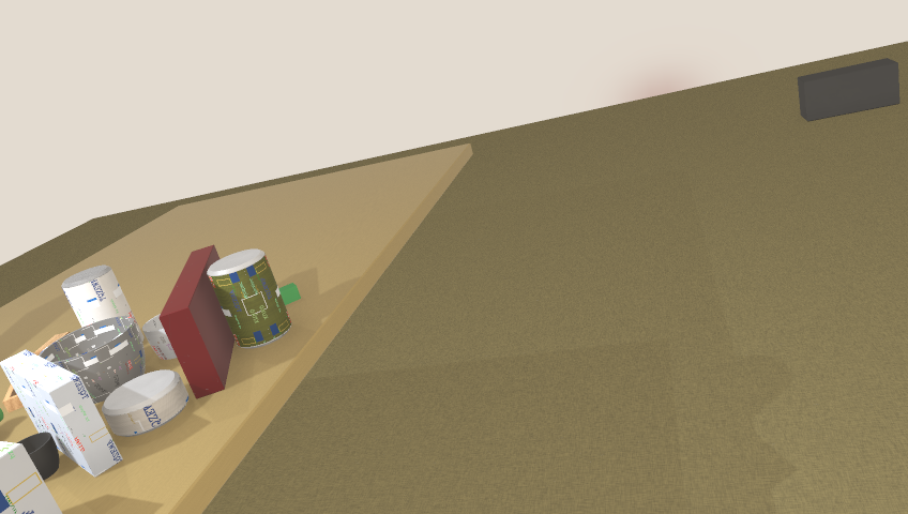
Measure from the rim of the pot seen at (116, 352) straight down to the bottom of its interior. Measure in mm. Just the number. 62
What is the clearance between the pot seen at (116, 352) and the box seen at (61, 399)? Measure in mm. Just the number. 19
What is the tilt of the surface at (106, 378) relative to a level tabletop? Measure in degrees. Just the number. 77
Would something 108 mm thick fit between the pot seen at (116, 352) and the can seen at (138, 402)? no
